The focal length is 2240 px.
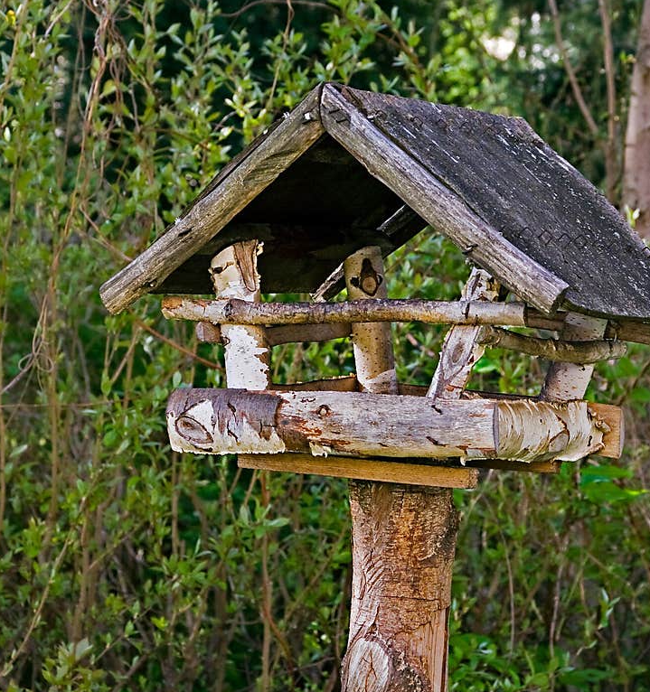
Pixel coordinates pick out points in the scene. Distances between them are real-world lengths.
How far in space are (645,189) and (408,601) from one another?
466cm

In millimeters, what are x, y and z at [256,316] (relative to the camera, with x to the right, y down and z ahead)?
(-137, -58, 4458)

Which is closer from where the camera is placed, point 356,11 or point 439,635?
point 439,635

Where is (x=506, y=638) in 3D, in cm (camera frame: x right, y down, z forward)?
(67, 108, 829)

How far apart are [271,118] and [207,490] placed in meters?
2.04

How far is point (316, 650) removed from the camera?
718cm

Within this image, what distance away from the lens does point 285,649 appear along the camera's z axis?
698 cm

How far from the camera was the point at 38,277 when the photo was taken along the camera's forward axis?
749 cm

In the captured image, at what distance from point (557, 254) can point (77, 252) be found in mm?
3807

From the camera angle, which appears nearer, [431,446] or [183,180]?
[431,446]

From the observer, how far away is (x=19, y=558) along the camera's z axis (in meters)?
8.25

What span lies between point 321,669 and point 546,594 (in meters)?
0.91

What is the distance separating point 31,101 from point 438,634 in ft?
7.52

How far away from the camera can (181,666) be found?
8.33 m

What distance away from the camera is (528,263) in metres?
3.73

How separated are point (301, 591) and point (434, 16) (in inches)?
230

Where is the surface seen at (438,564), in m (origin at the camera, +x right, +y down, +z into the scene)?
(0.24, 0.45, 4.66)

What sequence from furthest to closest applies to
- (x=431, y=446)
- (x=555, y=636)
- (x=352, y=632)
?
1. (x=555, y=636)
2. (x=352, y=632)
3. (x=431, y=446)

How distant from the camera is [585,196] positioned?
4686mm

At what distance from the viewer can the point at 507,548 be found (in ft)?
25.6

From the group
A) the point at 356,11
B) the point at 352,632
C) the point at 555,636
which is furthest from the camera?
the point at 555,636

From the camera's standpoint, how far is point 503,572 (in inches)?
322

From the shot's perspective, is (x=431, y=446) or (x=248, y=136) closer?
(x=431, y=446)
